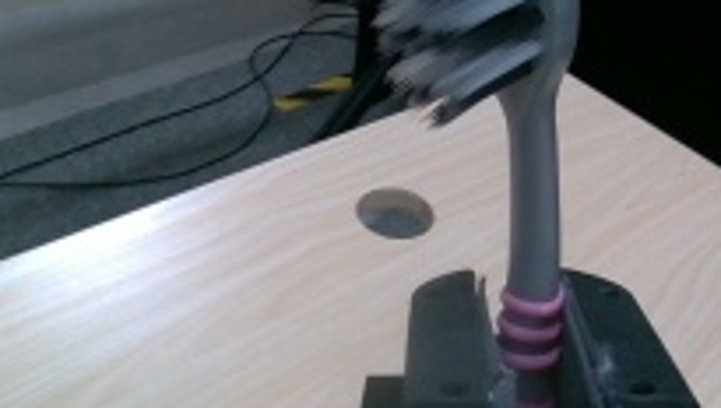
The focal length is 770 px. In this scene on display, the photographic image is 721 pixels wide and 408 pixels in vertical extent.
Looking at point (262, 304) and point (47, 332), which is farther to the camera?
point (262, 304)

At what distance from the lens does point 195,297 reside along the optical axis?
1.368ft

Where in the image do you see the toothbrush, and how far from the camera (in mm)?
[529,378], 99 mm

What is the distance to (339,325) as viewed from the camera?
1.351 feet

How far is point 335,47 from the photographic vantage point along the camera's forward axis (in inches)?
79.27

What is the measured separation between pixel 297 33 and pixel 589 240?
163.5cm

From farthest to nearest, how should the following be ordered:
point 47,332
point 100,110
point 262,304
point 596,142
point 100,110
point 596,142
point 262,304
point 47,332

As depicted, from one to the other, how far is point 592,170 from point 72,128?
129.8cm

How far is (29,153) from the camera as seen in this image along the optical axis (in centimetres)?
153.7

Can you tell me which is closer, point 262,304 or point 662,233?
point 262,304

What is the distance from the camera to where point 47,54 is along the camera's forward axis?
1.768 meters

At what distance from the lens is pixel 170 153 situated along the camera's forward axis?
1591 millimetres

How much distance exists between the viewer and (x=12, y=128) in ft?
5.185

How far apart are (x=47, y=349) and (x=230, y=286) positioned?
3.74 inches

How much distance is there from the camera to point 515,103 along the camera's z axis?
0.091 meters

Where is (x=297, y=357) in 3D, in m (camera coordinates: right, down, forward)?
(-0.032, 0.079, 0.392)

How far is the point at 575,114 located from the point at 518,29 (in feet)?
1.785

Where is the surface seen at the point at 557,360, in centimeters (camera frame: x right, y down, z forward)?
(2.6, 2.1, 9.7)
